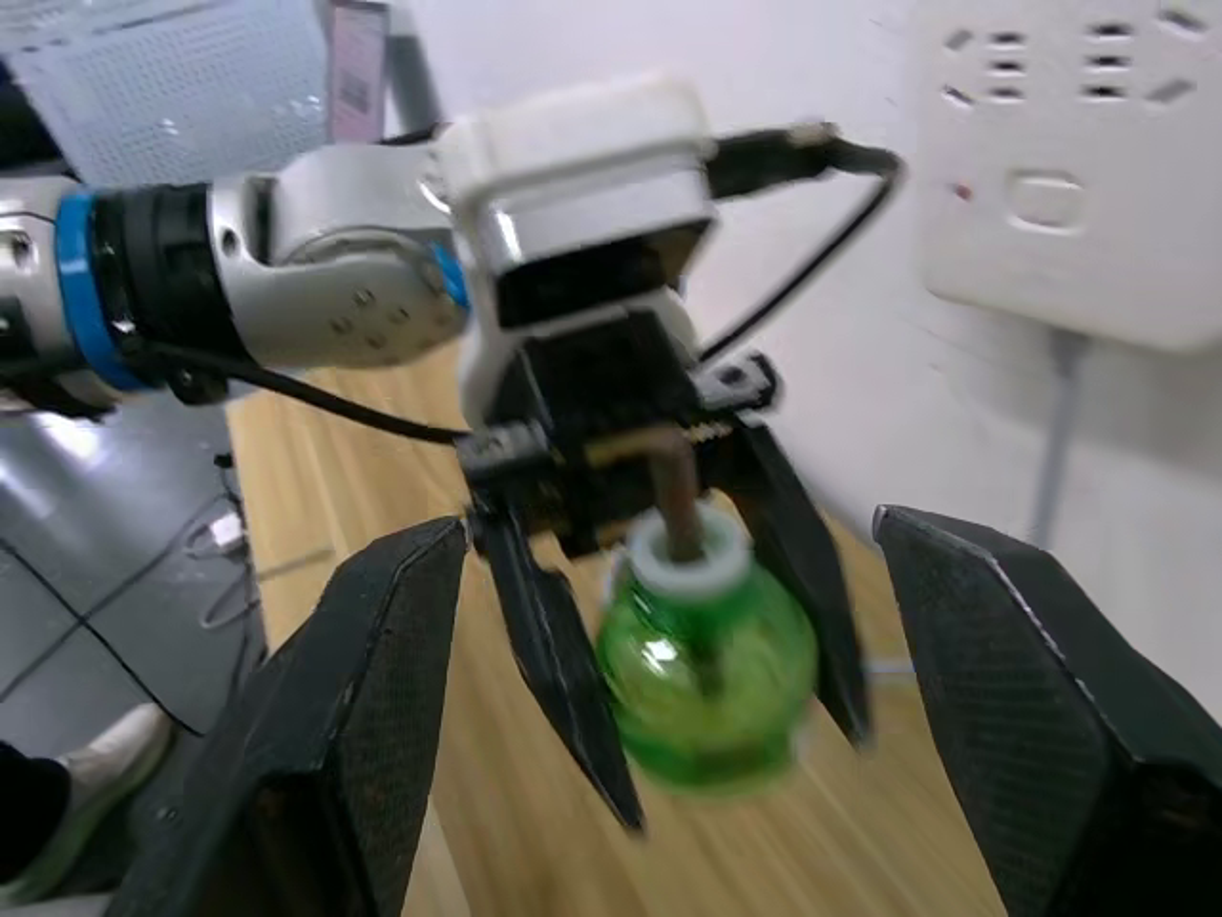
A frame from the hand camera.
With the gripper fingers opening to 9 centimetres, is the green bottle narrow enough to fit between them? Write 1 for yes and 0 for no.
=> 1
How should the small white translucent cap near 697,581 be displaced, using the camera's left/right, up/down and forward/back directions, so that it sits where the green bottle near 736,673 is?
=> 0.7 centimetres to the right, then 1.7 centimetres down, then 0.2 centimetres back
